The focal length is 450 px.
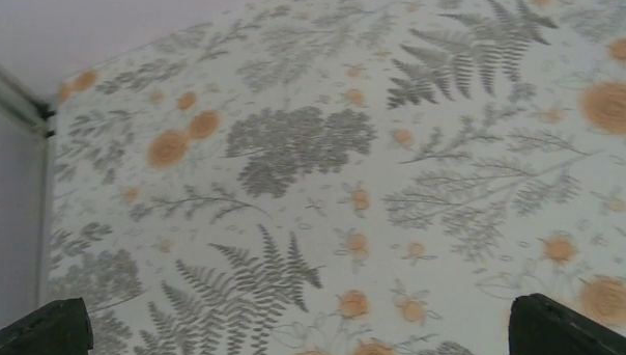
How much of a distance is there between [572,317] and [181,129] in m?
0.38

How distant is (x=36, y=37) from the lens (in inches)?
17.38

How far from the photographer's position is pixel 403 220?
0.33m

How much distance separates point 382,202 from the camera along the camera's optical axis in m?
0.34

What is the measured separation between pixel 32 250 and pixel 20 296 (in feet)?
0.14

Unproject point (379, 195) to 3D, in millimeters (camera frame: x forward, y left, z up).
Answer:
(343, -50, -13)

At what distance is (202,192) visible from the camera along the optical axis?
14.95 inches

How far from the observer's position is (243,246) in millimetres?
349

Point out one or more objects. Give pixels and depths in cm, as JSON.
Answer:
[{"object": "floral table", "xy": [470, 171], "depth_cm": 33.7}]

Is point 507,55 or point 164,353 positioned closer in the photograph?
point 164,353

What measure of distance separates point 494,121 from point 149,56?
0.35m

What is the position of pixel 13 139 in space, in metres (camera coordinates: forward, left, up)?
(0.466, 0.326, 0.041)

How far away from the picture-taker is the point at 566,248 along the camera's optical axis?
0.30 m

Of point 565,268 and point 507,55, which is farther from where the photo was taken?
point 507,55

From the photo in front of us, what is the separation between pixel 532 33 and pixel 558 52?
2.8 cm

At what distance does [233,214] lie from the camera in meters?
0.36

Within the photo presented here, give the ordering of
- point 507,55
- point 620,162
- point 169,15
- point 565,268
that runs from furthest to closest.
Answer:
1. point 169,15
2. point 507,55
3. point 620,162
4. point 565,268

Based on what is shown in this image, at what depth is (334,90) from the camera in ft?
1.30
